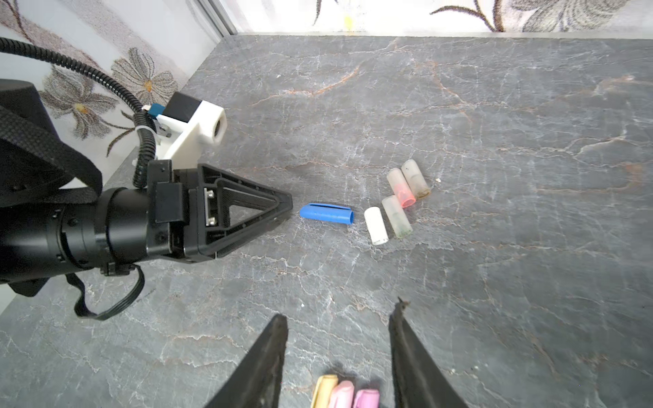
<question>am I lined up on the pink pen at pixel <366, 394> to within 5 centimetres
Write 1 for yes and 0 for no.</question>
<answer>0</answer>
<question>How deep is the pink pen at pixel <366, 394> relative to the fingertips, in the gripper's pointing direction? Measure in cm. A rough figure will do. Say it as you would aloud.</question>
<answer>Three centimetres.</answer>
